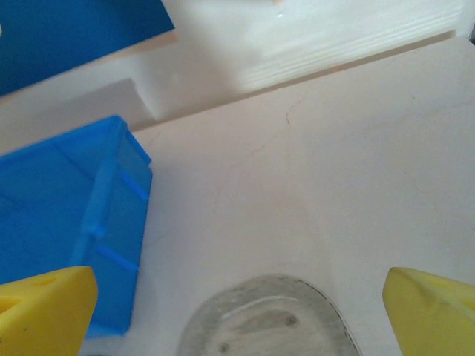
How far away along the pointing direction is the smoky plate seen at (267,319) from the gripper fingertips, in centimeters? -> That'd be 10 centimeters.
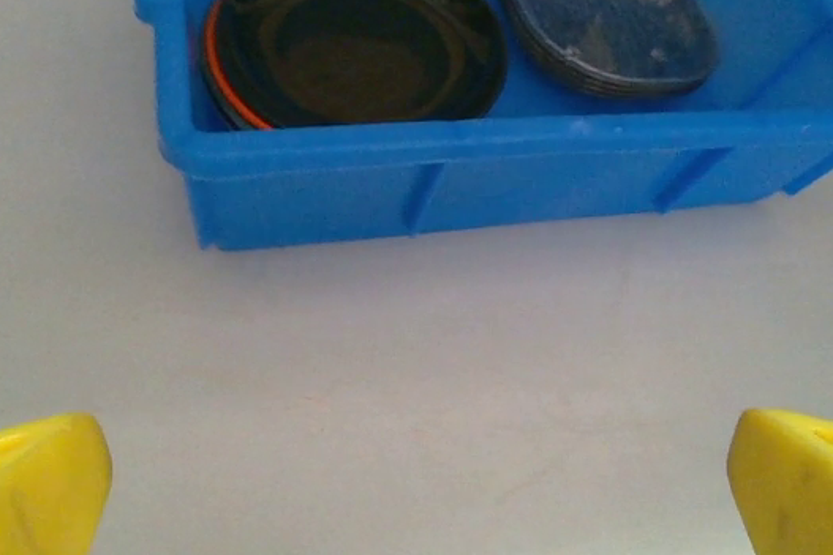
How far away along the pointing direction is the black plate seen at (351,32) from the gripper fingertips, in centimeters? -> That'd be 28 centimeters.
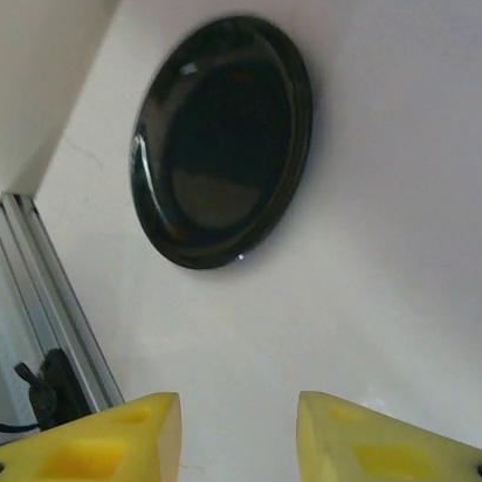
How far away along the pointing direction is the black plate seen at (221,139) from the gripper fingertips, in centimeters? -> That'd be 21 centimeters.
